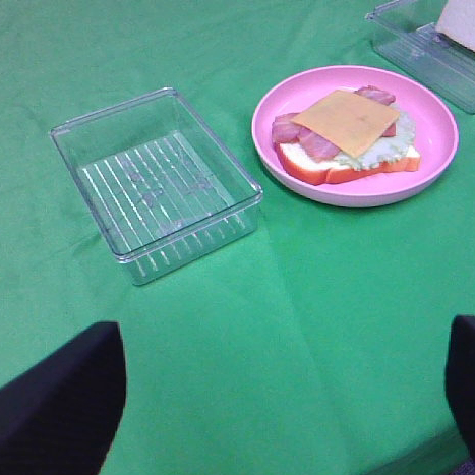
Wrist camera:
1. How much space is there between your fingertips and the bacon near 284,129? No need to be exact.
approximately 0.42 metres
